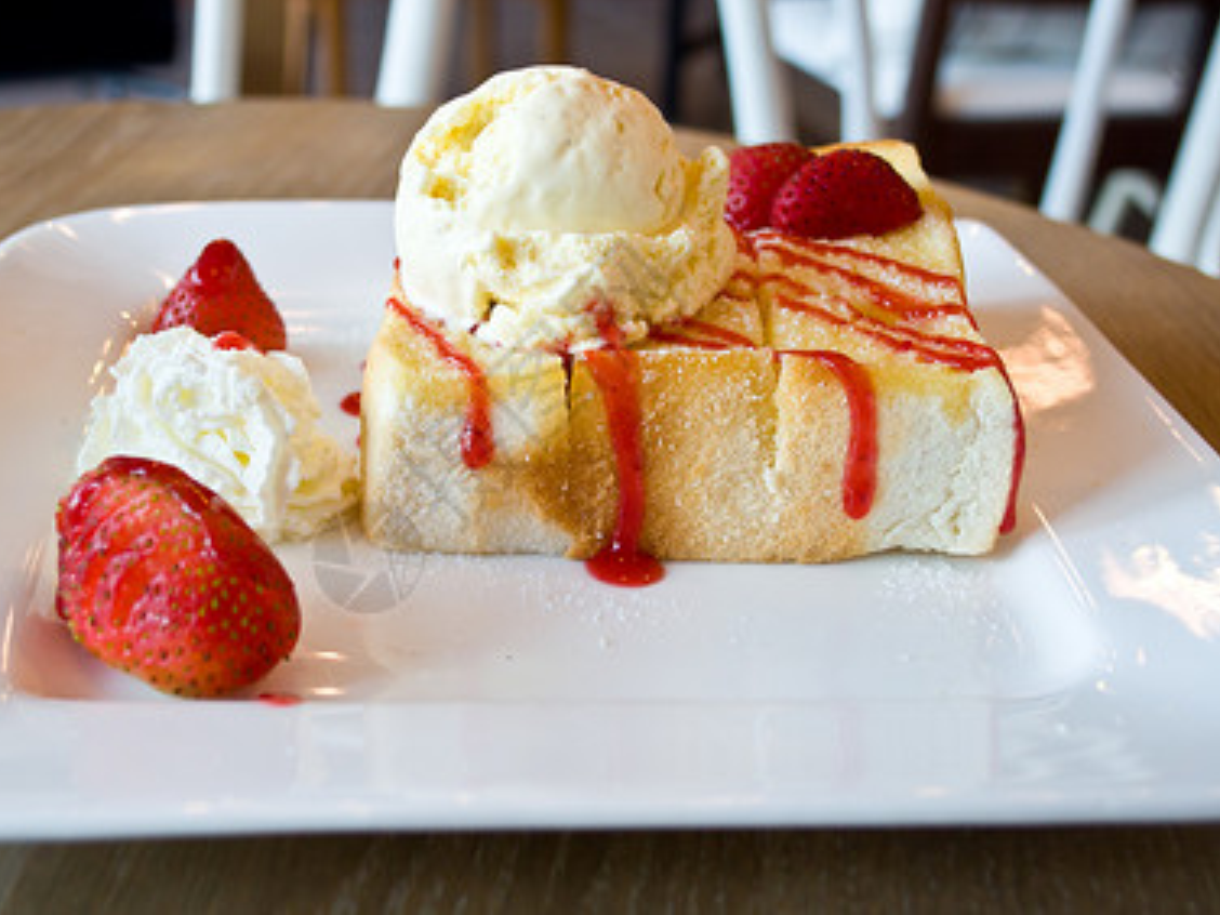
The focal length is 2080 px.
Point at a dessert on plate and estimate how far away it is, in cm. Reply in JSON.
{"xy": [673, 348], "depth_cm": 37.6}
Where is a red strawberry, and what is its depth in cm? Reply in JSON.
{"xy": [170, 582], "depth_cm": 32.1}
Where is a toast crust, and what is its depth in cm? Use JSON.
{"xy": [721, 416], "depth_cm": 37.5}
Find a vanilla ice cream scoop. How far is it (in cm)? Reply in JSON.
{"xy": [559, 212], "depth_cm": 37.7}
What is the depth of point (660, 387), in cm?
37.4
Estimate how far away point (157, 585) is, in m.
0.322
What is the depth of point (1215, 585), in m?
0.349
